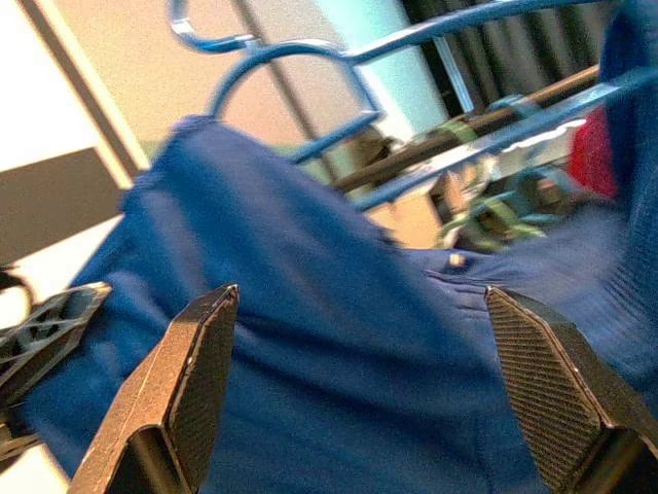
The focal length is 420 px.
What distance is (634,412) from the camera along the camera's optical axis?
0.225ft

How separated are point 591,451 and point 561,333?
0.073 feet

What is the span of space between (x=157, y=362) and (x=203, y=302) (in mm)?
21

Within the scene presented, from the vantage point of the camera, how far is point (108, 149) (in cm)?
81.5

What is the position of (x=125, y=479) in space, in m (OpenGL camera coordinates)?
(-0.031, -0.036, -0.063)

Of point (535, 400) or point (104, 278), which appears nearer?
point (535, 400)

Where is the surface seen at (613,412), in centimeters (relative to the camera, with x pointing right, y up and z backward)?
(4.7, -2.8, -6.8)

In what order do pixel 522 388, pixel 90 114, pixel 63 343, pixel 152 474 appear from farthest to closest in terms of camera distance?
pixel 90 114 > pixel 63 343 > pixel 522 388 > pixel 152 474

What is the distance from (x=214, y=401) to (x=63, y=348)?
136 millimetres

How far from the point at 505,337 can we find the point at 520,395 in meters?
0.014

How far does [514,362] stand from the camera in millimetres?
97

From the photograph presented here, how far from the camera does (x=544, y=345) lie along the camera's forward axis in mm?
84

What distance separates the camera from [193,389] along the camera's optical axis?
0.077m

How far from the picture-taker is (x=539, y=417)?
0.085 m

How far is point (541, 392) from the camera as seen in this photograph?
84 mm

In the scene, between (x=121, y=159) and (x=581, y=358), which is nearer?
(x=581, y=358)

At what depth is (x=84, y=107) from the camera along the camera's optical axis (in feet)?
2.658
